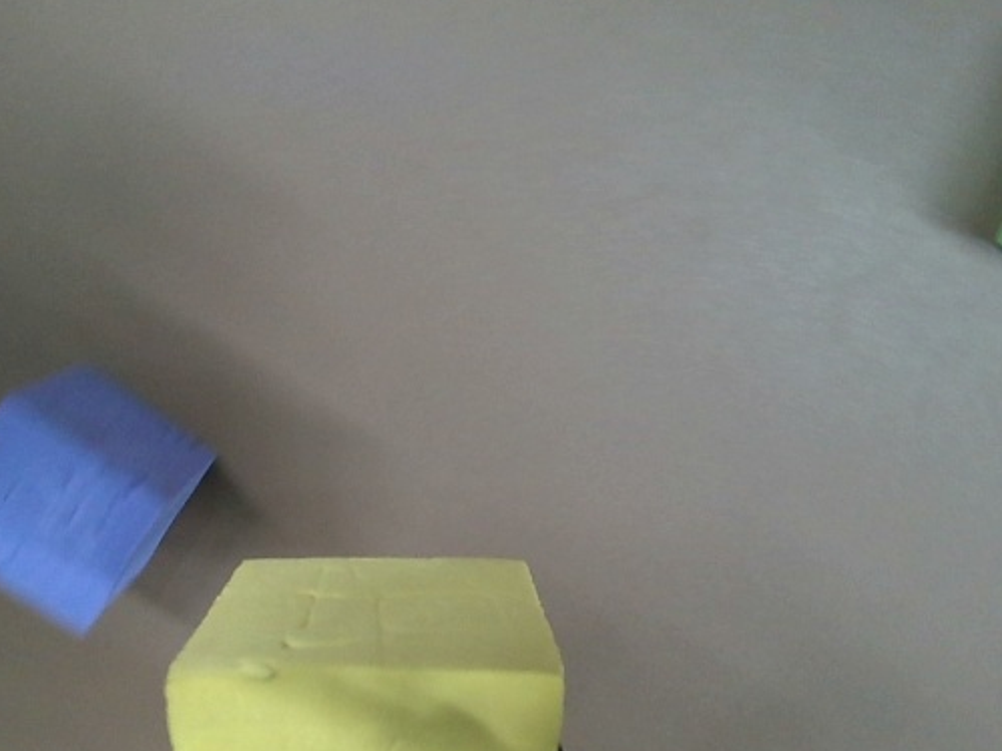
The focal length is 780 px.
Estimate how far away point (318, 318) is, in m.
0.290
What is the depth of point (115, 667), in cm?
34.1
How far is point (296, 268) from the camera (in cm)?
28.5
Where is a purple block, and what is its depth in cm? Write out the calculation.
Pixel: (75, 494)
Endpoints: (3, 589), (132, 395)
Apparent span = sqrt((132 - 3)^2 + (589 - 395)^2) = 233 px
Real span: about 8.2 cm
Distance from the camera = focal length * real span / apparent span = 780 * 8.2 / 233 = 27.5 cm
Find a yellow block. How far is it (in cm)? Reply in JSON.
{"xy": [368, 677], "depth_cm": 11.6}
